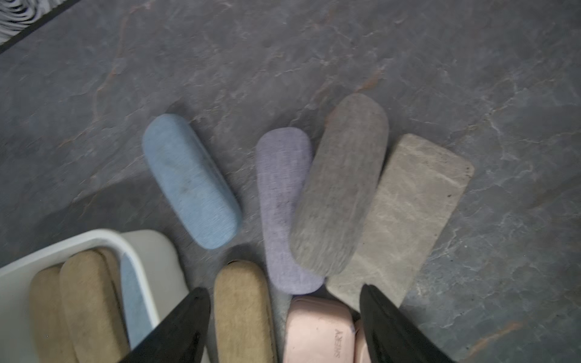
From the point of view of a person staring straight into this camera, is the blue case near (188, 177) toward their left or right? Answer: Right.
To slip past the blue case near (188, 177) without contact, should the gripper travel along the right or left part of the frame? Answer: Right.
